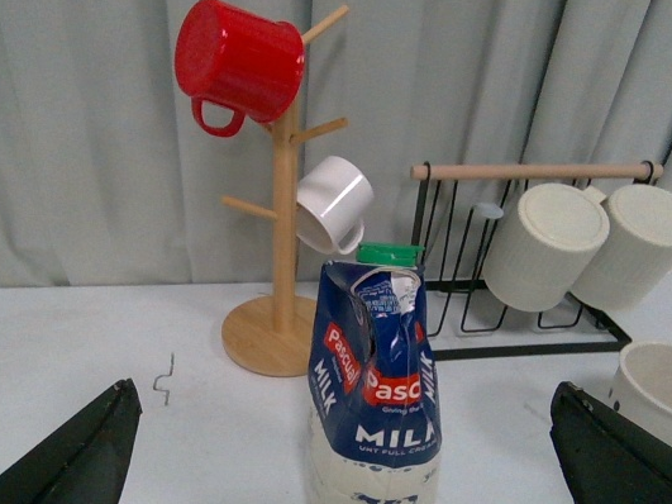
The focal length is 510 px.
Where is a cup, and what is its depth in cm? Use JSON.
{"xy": [237, 58], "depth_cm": 32.6}
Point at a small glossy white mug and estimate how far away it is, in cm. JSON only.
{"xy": [556, 229], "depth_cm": 40.7}
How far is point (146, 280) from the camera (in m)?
0.597
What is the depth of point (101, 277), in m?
0.592
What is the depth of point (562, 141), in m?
0.520
